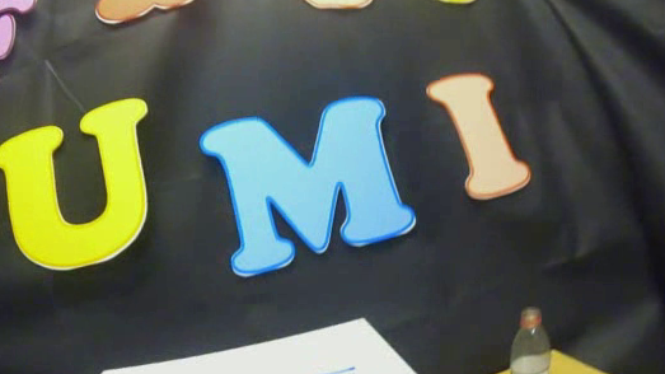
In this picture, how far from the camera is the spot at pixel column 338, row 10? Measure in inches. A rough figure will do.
32
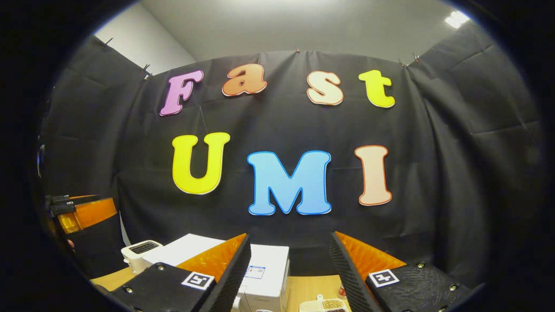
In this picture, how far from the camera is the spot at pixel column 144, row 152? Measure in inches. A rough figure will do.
30
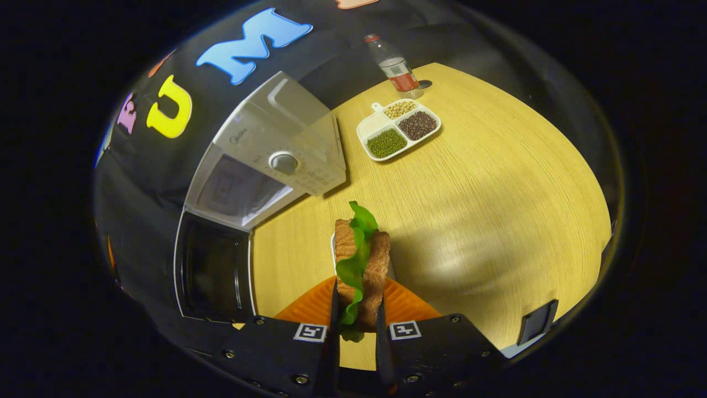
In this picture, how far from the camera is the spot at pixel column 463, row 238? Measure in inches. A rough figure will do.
7
